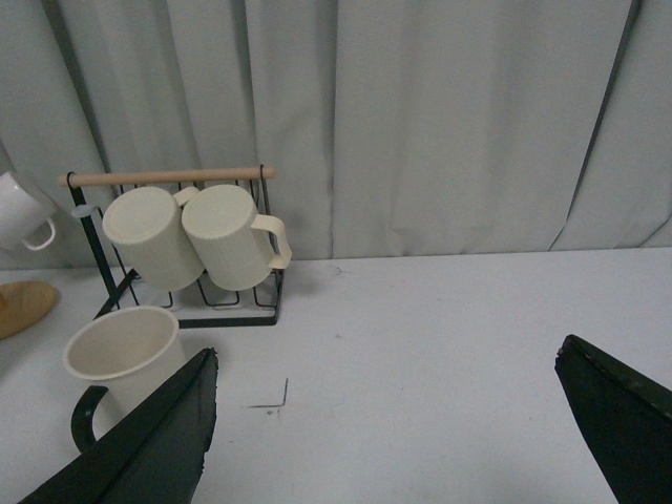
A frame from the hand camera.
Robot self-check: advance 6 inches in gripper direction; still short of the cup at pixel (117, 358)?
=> Yep.
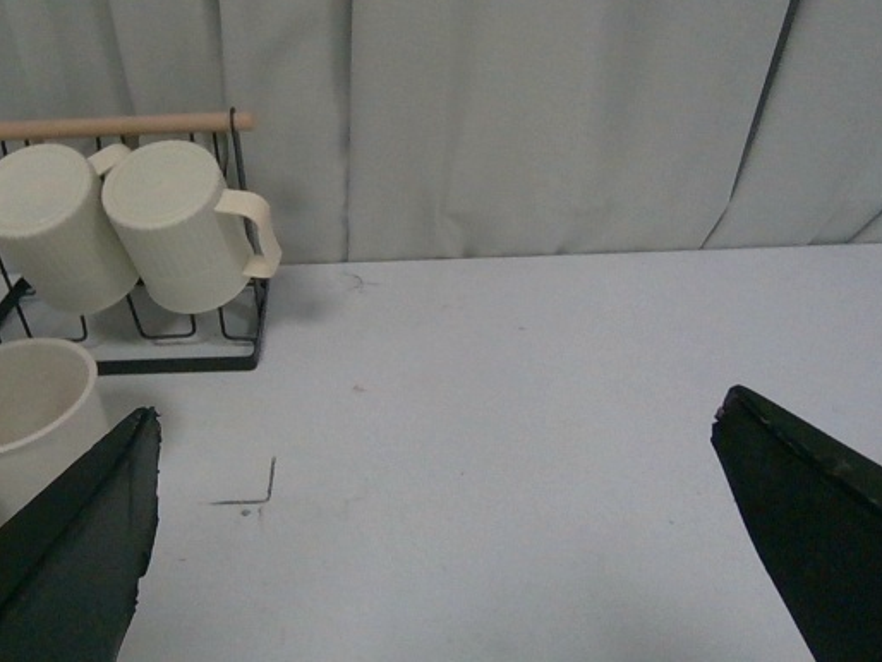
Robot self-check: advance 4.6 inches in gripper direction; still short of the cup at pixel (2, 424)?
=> Yep.
